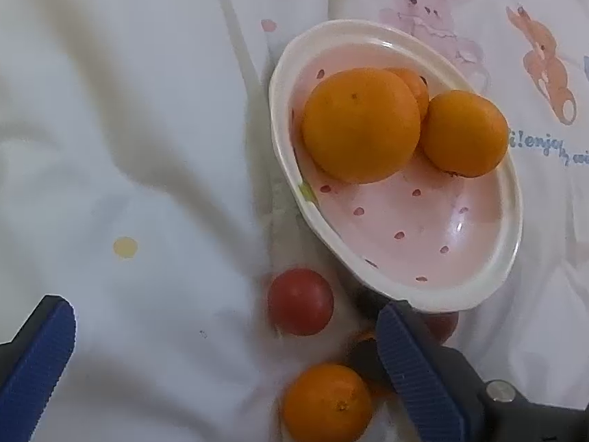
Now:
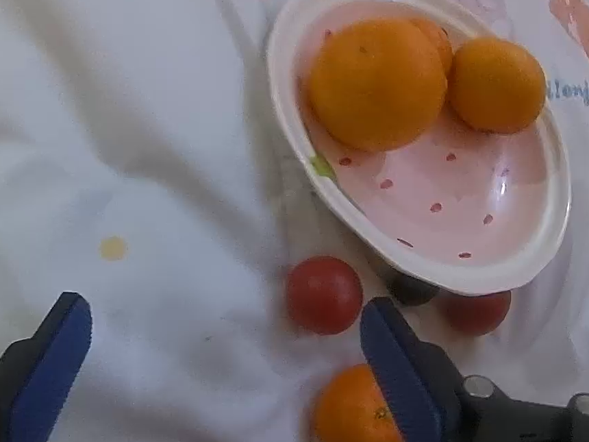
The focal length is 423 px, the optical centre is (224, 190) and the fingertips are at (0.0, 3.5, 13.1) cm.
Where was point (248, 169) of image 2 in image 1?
[245, 188]
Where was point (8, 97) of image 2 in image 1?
[37, 99]
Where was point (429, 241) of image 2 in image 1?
[391, 264]
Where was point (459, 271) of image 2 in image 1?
[415, 291]
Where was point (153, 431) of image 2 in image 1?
[146, 411]
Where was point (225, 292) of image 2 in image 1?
[217, 294]
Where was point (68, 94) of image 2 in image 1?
[92, 104]
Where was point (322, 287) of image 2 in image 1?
[301, 295]
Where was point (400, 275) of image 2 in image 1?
[367, 290]
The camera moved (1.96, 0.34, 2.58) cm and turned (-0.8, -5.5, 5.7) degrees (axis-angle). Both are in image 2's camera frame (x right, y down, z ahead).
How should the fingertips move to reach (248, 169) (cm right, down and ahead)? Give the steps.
Same point in image 1: (245, 188)
Lens distortion: small
With the camera's turn undone = (245, 188) rotated by (0.8, 5.5, -5.7) degrees = (285, 178)
Shift in x = 285 - 248 = 37 px
Pixels from centre = 285 - 224 = 61 px
Depth = (focal length · move right - pixels from centre · move ahead) / shift = (423 · 1.96 - 61 · 2.58) / 37 = (829.08 - 157.38) / 37 = 671.7 / 37 = 18.2 cm
Right of the camera = (x - centre x) · depth / focal length = (248 - 224) · 18.2 / 423 = 1.0 cm
Down from the camera = (y - centre y) · depth / focal length = (169 - 190) · 18.2 / 423 = -0.9 cm
Offset = (right, down, depth) - fingertips = (1.0, -0.9, 18.2) - (0.0, 3.5, 13.1) = (1.0, -4.4, 5.1) cm
Is that point where the fingertips would close? no
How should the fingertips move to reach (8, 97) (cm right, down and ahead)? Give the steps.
Same point in image 1: (37, 99)
Lens distortion: too large to triangulate
Depth ≈ 16.5 cm
Right of the camera ≈ -9.5 cm
Down from the camera ≈ -4.1 cm
Offset = (right, down, depth) - fingertips = (-9.5, -4.1, 16.5) - (0.0, 3.5, 13.1) = (-9.5, -7.6, 3.4) cm
Is that point where the fingertips would close? no
